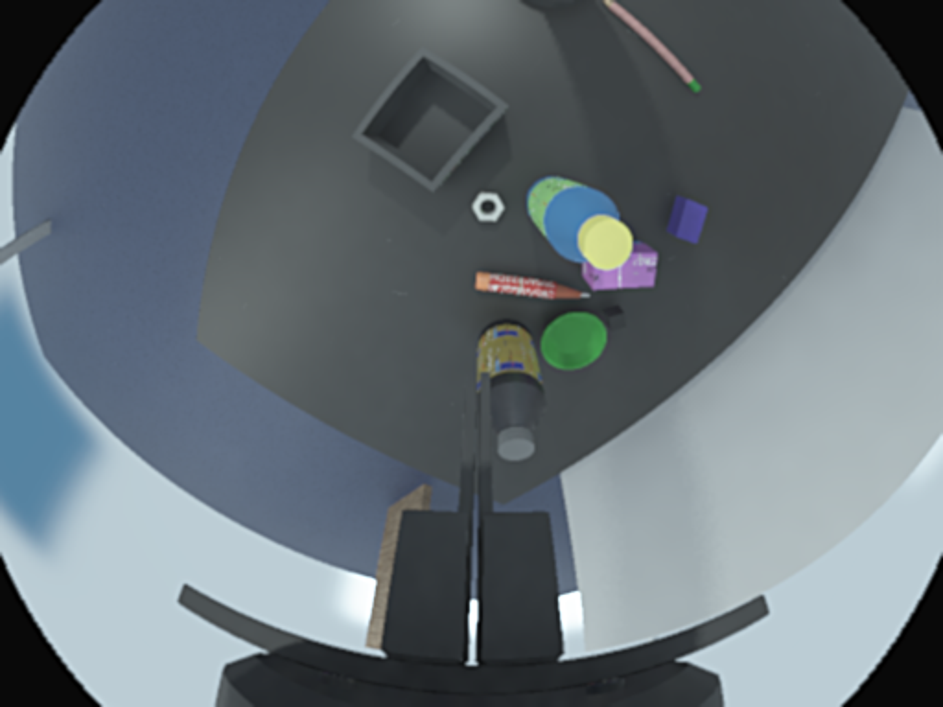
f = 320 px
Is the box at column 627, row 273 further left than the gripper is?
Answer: No.
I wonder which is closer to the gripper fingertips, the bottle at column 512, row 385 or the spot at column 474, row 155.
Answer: bottle at column 512, row 385
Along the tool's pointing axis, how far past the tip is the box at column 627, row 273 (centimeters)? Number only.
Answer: 20.2
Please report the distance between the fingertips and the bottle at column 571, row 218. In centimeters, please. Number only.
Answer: 13.4
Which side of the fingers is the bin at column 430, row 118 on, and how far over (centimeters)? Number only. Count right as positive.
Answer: -4.6
